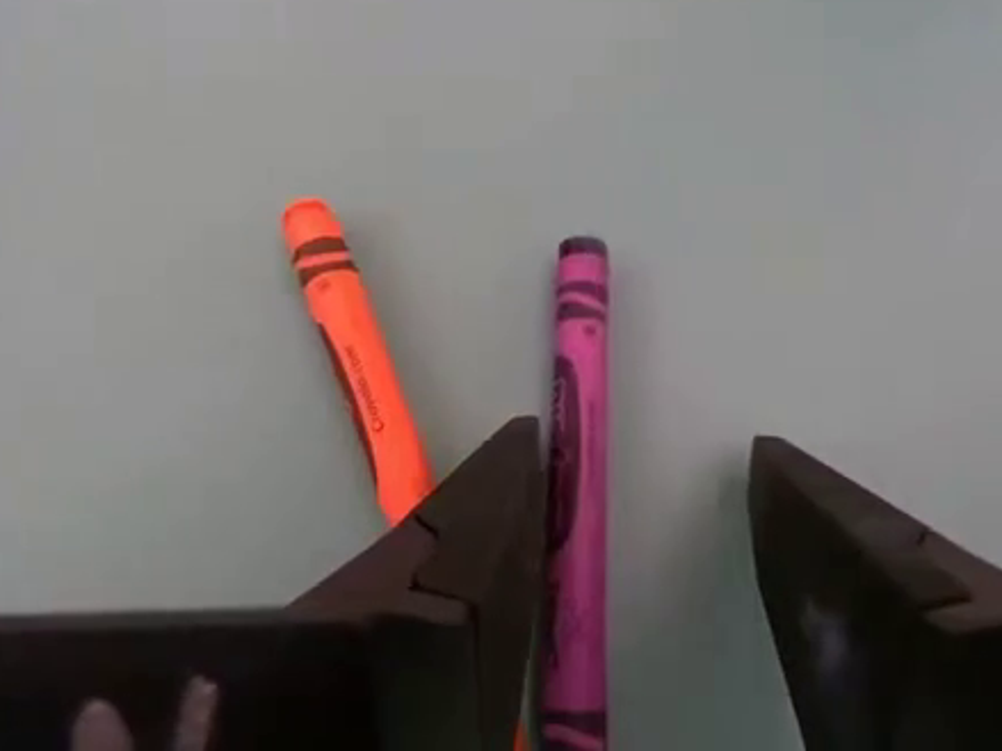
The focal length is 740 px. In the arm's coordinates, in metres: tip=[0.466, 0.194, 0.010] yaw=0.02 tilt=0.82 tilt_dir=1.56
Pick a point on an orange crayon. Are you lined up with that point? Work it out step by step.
Orange crayon: pixel (357, 364)
Where the gripper would land if lowered vertically: (650, 469)
Gap right in the picture ≈ -0.042 m
Gap up in the picture ≈ 0.012 m
Picture right, in the arm's axes = (cos(yaw), sin(yaw)) = (cos(0.02), sin(0.02)) = (1.000, 0.020)
Picture up, in the arm's axes = (-sin(yaw), cos(yaw)) = (-0.020, 1.000)
Move = gap right × picture right + gap up × picture up = -0.042 × (1.000, 0.020) + 0.012 × (-0.020, 1.000) = (-0.042, 0.011) m
New position = tip + move = (0.466, 0.194) + (-0.042, 0.011) = (0.424, 0.205) m
Length of the move = √((-0.042)² + 0.011²) = 0.043 m
Lined up (within 0.02 m)? 0.043 ≥ 0.02, so no
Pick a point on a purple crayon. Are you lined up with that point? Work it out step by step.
Purple crayon: pixel (578, 478)
Where the gripper would land if lowered vertically: (650, 469)
Gap right in the picture ≈ -0.010 m
Gap up in the picture ≈ -0.004 m
Picture right, in the arm's axes = (cos(yaw), sin(yaw)) = (cos(0.02), sin(0.02)) = (1.000, 0.020)
Picture up, in the arm's axes = (-sin(yaw), cos(yaw)) = (-0.020, 1.000)
Move = gap right × picture right + gap up × picture up = -0.010 × (1.000, 0.020) + (-0.004) × (-0.020, 1.000) = (-0.010, -0.004) m
New position = tip + move = (0.466, 0.194) + (-0.010, -0.004) = (0.456, 0.190) m
Length of the move = √((-0.010)² + (-0.004)²) = 0.011 m
Lined up (within 0.02 m)? 0.011 < 0.02, so yes
